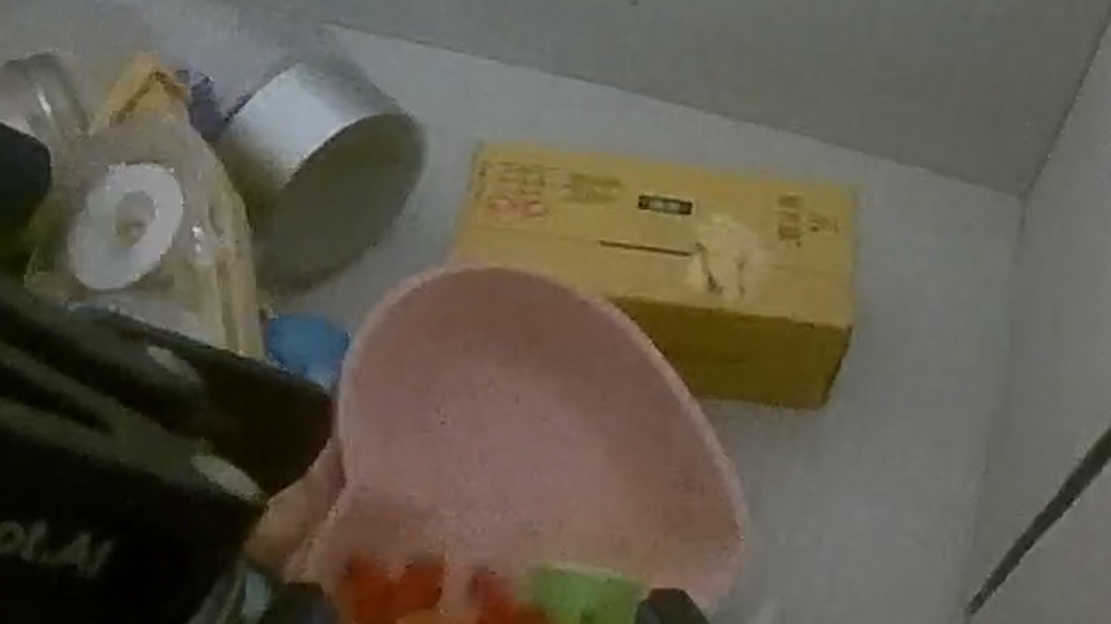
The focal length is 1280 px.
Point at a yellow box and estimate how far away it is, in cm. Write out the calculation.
Position in the image: (738, 268)
Edges: (454, 249), (852, 301)
Size in the image = √((852 - 454)² + (301 - 249)²) = 401 px
True size ≈ 6.9 cm
Depth = focal length × true size / size in the image = 1280 × 6.9 / 401 = 22.0 cm
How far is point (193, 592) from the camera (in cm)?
11.2
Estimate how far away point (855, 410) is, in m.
0.235
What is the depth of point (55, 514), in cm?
9.6
